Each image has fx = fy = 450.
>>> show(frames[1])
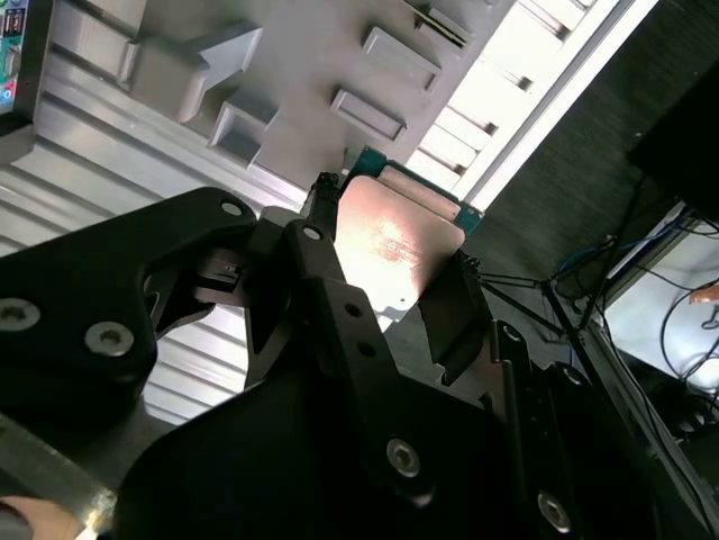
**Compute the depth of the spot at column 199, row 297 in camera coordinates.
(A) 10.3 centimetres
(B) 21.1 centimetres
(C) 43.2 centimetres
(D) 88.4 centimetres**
A

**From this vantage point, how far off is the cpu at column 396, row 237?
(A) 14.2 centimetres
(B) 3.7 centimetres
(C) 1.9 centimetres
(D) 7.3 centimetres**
A

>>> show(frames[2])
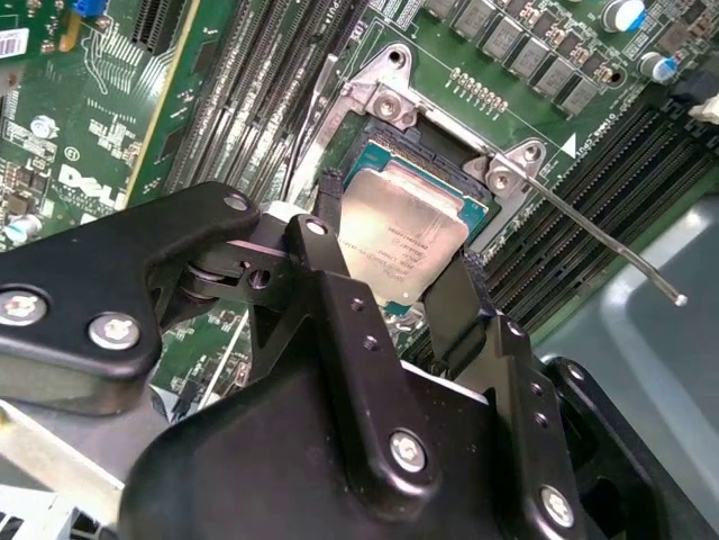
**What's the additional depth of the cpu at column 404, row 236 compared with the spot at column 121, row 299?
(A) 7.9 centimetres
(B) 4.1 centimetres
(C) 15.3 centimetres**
A

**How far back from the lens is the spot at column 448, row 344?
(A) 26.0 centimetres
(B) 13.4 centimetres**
B

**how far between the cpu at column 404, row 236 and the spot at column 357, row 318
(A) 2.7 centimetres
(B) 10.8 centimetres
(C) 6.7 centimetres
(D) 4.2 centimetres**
C

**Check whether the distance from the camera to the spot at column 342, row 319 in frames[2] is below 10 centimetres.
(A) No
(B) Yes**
B

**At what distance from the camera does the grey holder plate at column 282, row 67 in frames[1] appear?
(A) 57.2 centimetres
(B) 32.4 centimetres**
B

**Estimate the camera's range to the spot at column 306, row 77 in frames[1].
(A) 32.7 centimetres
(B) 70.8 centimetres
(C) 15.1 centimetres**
A

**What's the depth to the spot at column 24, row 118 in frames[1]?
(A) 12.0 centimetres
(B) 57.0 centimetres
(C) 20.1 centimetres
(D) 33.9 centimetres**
D

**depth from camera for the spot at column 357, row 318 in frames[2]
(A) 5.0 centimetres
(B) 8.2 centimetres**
B

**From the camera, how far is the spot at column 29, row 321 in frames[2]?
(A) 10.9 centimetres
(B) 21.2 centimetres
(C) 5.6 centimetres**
C

